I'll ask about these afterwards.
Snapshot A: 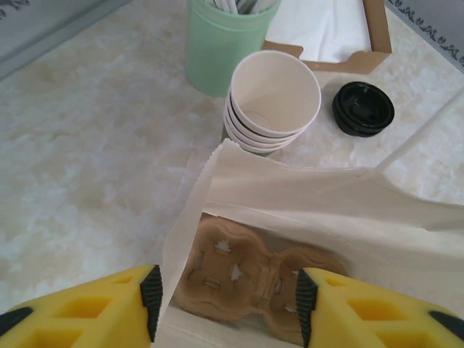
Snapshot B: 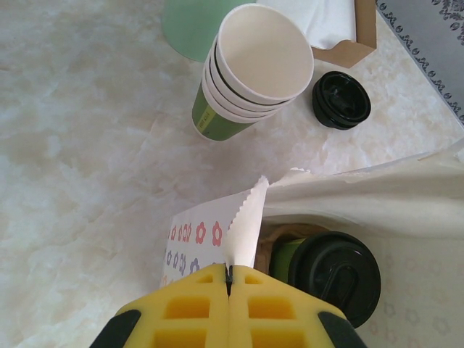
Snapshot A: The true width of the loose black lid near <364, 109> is 0.088 metres.
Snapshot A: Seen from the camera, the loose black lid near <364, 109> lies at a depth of 0.443 metres.
